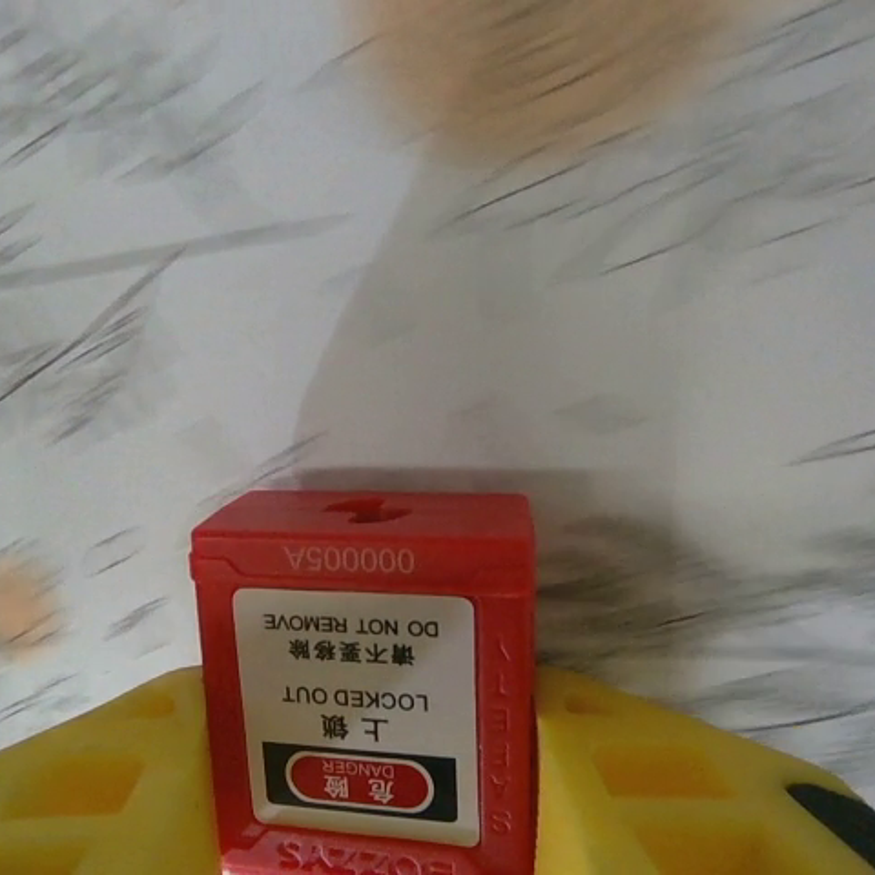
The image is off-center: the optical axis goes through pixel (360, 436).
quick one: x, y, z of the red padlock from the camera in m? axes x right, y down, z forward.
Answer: (0.001, 0.020, 0.078)
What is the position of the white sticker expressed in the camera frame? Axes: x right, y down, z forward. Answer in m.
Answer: (0.000, 0.027, 0.080)
